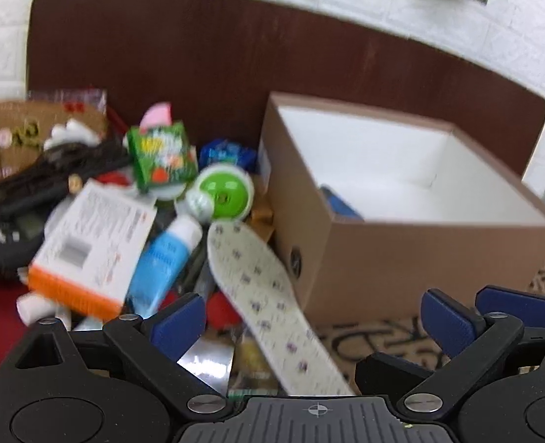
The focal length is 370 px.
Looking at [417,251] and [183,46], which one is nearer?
[417,251]

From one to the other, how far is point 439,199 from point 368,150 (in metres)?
0.150

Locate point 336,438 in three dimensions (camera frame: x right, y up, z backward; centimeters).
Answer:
(0.9, -3.4, -4.9)

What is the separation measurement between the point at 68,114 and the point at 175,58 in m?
0.145

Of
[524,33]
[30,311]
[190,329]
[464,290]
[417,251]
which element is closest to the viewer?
[190,329]

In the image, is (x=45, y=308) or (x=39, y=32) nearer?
(x=45, y=308)

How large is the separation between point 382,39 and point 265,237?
306 mm

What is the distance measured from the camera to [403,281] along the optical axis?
11.66 inches

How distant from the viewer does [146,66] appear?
40.5cm

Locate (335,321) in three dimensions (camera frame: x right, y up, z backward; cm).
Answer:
(5.4, -8.8, -31.3)

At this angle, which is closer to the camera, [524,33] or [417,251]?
[417,251]

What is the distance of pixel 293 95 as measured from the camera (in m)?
0.460

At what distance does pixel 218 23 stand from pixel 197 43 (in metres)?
0.034

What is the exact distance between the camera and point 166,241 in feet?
0.930

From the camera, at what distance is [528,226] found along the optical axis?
29.1 cm

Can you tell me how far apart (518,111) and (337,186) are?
371 millimetres

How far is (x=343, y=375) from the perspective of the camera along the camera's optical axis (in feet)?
0.894

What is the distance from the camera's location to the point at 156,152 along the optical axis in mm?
341

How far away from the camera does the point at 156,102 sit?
0.432 m

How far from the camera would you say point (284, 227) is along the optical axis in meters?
0.351

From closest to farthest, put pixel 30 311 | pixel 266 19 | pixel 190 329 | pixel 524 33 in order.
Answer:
pixel 190 329, pixel 30 311, pixel 266 19, pixel 524 33

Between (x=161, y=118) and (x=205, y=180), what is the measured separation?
8.8cm

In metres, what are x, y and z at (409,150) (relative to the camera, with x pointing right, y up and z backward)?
(0.208, 0.109, -0.527)
